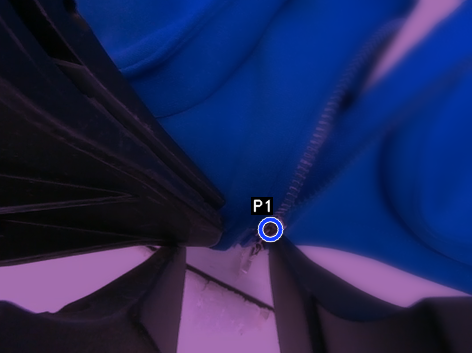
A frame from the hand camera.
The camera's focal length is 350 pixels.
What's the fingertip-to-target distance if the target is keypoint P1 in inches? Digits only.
1.0
